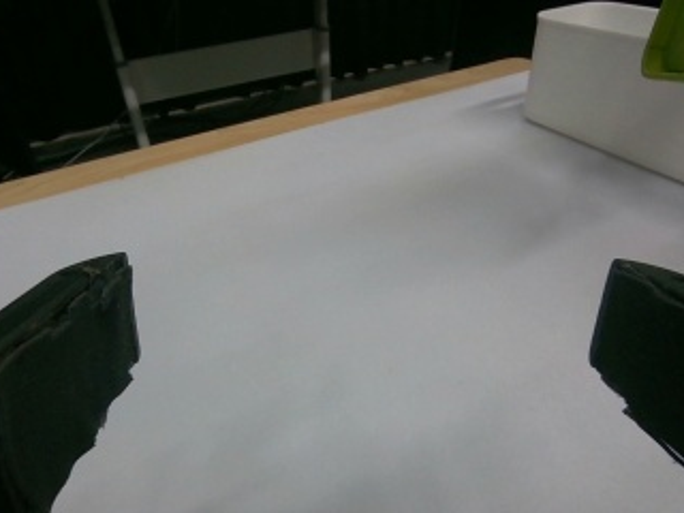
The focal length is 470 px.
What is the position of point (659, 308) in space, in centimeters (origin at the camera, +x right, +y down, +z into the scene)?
(5.2, 0.9, 7.8)

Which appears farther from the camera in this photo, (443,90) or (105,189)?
(443,90)

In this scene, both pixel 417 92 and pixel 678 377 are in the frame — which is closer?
pixel 678 377

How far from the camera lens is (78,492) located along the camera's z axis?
181mm

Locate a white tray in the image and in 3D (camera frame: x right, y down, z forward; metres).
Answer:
(640, 97), at (0.229, -0.123, 0.366)

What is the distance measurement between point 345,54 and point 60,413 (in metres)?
2.568

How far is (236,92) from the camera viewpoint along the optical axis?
2195 millimetres

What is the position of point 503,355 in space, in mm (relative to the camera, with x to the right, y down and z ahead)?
(81, 50, 238)

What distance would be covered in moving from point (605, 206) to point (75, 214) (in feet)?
1.294

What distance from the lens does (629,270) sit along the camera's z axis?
0.085 m

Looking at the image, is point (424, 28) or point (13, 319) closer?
point (13, 319)

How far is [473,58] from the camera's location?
1.517 metres

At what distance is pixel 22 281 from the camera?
0.930 feet

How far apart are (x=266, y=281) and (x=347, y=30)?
2.350 metres

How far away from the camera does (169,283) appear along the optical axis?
11.09 inches

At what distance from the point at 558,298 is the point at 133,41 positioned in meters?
1.869

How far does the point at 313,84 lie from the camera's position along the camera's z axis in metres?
2.314

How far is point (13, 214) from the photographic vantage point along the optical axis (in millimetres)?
345
